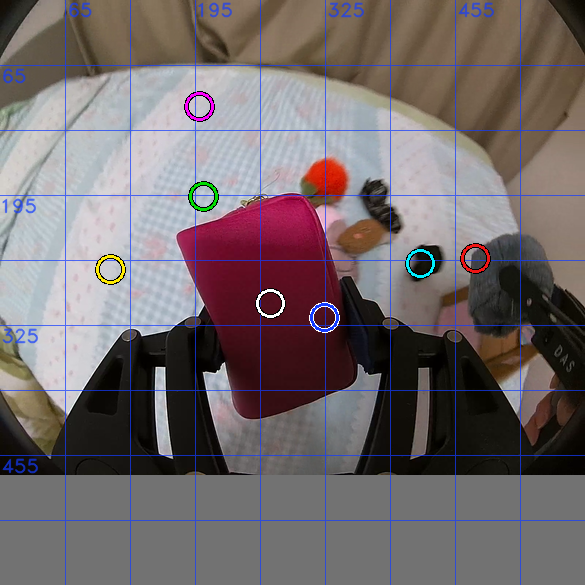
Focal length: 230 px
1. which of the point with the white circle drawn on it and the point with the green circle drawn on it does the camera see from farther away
That's the point with the green circle drawn on it.
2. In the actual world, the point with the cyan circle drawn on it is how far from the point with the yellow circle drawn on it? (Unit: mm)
Straight line: 509mm.
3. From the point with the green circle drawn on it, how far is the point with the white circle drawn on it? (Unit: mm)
I get 300mm.
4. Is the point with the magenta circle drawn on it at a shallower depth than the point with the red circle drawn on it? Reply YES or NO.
NO
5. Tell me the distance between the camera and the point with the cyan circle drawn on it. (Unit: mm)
Around 328mm.
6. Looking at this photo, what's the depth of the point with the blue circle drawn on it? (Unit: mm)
I'd estimate 89mm.
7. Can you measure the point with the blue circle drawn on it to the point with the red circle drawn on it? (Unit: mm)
Best guess: 159mm.
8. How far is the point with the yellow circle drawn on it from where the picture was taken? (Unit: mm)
Approximately 269mm.
